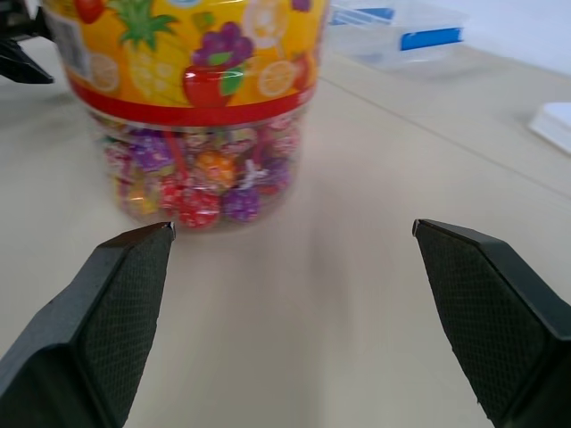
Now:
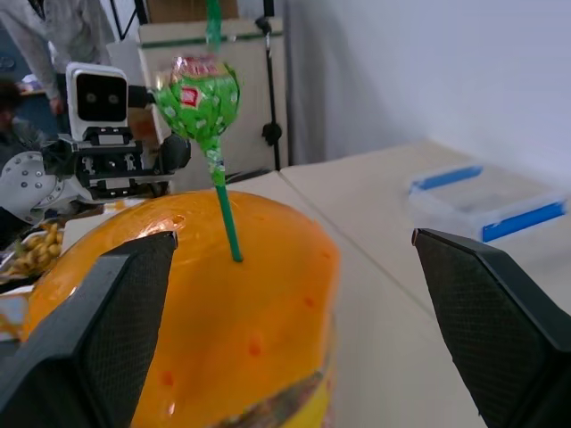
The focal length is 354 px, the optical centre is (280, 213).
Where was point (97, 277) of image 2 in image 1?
on the gripper
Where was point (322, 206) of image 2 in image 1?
hidden
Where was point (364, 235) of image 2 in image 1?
hidden
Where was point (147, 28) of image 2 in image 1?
out of view
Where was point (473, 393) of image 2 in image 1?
on the gripper
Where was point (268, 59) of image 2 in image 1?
out of view
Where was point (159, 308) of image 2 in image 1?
on the gripper
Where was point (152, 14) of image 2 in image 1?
out of view
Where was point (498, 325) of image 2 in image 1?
on the gripper
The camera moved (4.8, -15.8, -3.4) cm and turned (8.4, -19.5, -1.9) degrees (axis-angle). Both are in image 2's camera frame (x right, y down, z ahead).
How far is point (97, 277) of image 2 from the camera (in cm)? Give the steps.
Same point in image 1: it moves with the camera, so can't triangulate
Depth by eye ≈ 7.0 cm
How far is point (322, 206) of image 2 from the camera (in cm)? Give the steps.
Same point in image 1: hidden, so can't triangulate
Depth by eye ≈ 64.0 cm
